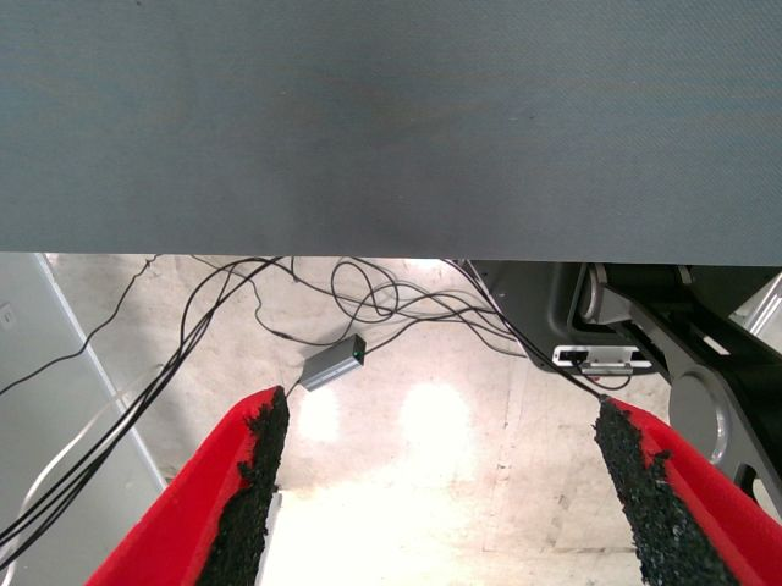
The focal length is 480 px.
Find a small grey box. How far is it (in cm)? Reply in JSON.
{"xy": [332, 364], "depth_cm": 136.5}
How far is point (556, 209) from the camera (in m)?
0.197
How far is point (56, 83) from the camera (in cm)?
17.2
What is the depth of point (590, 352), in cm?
98.9
